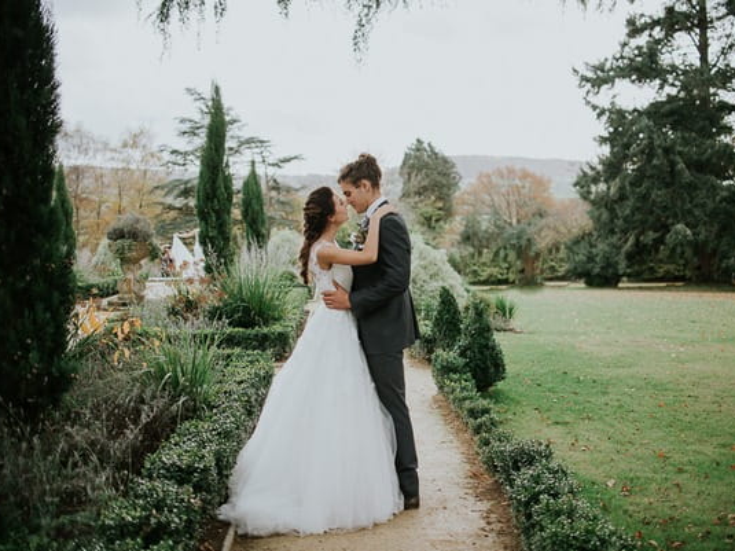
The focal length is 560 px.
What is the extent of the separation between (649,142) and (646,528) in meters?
25.7

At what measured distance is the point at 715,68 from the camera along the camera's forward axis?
25445 mm

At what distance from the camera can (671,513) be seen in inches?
161

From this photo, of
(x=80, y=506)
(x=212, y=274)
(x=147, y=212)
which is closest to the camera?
(x=80, y=506)

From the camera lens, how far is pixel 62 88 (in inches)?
146

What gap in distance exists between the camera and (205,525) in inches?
132

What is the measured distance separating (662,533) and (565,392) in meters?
3.98

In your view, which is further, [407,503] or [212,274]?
[212,274]

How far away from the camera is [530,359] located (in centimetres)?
995

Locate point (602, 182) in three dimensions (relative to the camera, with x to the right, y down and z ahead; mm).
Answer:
(11950, -4759, 28822)

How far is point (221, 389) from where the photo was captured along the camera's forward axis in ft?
16.7

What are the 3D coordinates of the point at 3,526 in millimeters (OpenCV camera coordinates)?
(-1750, 1208, 2645)

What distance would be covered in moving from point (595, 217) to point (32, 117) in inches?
1138

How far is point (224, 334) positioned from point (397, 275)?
4.72 m

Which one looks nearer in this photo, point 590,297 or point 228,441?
point 228,441

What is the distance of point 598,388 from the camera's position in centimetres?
783

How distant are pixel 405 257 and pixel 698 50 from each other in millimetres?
28177

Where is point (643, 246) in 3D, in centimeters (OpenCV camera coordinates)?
(1353, -142, 2782)

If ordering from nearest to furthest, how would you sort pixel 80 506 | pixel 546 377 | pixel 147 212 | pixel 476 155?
pixel 80 506 < pixel 546 377 < pixel 147 212 < pixel 476 155

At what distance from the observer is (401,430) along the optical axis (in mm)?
3877

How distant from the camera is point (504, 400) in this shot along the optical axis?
24.3 ft

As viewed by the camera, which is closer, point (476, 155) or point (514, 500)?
point (514, 500)

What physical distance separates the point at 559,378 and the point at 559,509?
5.70m
